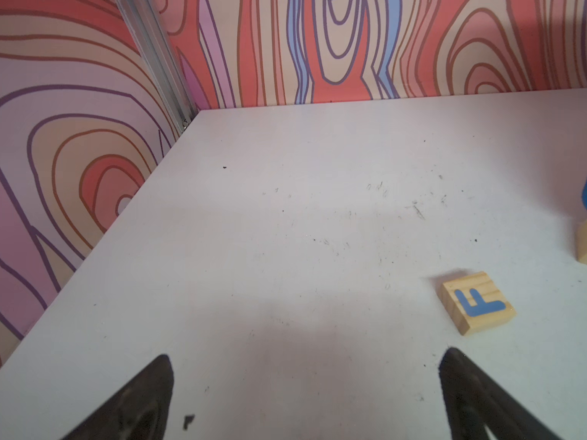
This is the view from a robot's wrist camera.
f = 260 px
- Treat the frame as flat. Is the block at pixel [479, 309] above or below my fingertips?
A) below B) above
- B
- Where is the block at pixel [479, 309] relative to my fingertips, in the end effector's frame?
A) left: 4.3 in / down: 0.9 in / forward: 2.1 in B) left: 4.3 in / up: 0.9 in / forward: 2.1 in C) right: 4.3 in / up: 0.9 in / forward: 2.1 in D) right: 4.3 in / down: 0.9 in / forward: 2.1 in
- D
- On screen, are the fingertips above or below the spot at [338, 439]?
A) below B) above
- B
